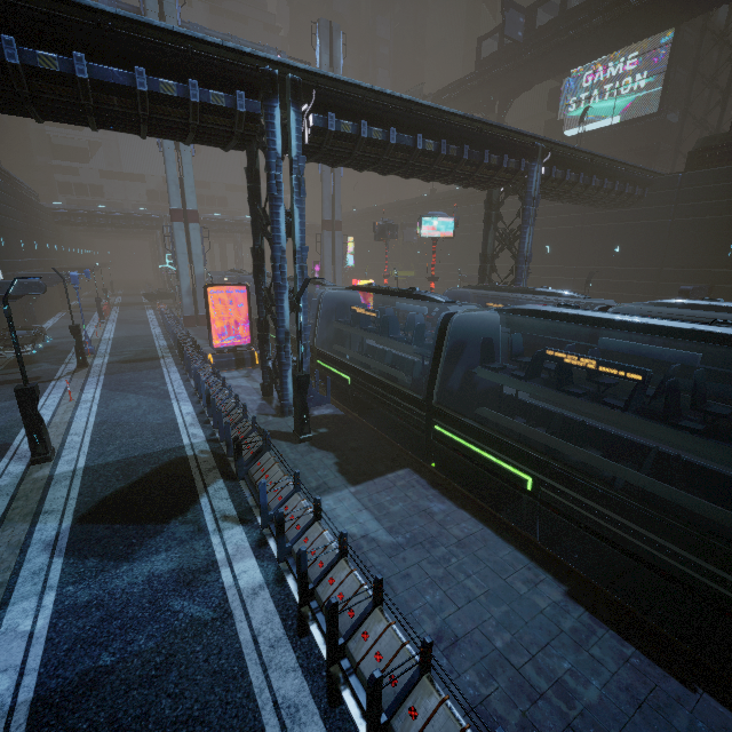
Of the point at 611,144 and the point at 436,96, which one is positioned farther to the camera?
the point at 436,96

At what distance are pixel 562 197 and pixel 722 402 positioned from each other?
1734 centimetres

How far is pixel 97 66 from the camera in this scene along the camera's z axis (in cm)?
962

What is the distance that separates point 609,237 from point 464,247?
48.7 feet

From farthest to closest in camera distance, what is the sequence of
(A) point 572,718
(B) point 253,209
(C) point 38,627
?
(B) point 253,209 > (C) point 38,627 > (A) point 572,718

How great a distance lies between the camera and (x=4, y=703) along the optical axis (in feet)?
17.4

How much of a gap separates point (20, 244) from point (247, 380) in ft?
95.2

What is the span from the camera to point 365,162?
1534 centimetres

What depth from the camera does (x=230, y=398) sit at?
49.0 ft

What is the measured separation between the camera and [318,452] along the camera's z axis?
12312 millimetres

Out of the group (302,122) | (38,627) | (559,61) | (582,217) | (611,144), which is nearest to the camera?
(38,627)

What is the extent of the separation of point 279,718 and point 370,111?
54.7 ft

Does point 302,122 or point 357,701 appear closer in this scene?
point 357,701

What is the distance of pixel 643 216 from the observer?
25984 millimetres

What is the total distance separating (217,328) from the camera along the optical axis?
24562 millimetres

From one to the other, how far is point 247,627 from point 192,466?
6.15 meters

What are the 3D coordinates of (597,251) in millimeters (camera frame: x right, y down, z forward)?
(18371, -9118, 29031)

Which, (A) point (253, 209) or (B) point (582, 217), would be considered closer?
(A) point (253, 209)

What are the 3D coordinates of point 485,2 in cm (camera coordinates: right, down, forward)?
(1673, -5082, 5122)

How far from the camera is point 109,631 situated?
20.8 ft

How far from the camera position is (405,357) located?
15.8 m

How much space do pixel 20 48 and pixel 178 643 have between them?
1365cm

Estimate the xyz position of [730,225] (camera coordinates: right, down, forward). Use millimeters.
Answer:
(22208, -8542, 22312)
